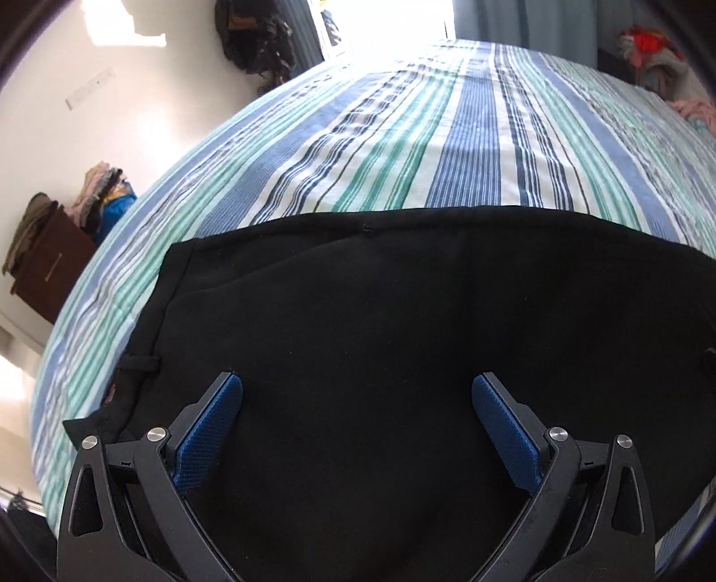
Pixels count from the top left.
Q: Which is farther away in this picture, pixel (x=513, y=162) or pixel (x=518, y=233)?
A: pixel (x=513, y=162)
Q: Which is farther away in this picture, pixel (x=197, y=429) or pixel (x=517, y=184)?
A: pixel (x=517, y=184)
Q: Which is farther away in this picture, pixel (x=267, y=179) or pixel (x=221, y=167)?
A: pixel (x=221, y=167)
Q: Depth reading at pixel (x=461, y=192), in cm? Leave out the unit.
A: 17.5
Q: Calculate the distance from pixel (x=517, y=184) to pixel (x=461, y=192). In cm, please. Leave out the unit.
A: 5.0
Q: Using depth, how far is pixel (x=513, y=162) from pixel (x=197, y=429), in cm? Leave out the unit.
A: 26.8
